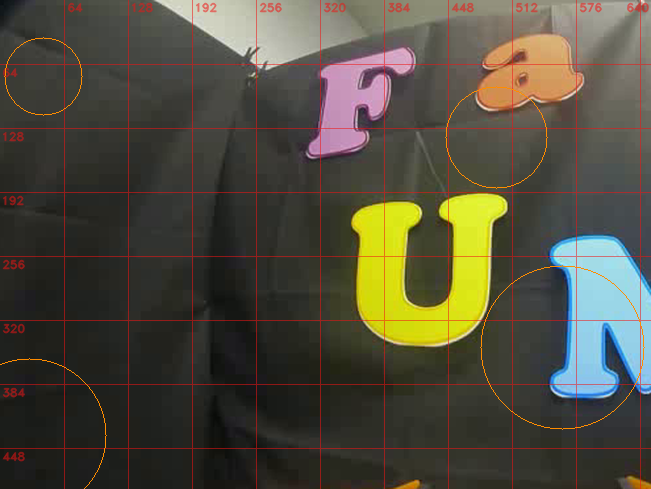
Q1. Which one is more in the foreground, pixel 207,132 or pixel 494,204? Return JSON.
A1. {"result": "pixel 494,204"}

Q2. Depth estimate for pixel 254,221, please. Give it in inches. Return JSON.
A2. {"result_in": 36.0}

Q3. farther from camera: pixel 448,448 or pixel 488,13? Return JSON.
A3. {"result": "pixel 488,13"}

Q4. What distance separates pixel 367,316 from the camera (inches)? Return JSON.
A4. {"result_in": 28.3}

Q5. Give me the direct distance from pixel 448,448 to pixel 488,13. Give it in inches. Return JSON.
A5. {"result_in": 38.0}

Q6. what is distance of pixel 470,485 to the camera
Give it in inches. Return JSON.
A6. {"result_in": 22.7}

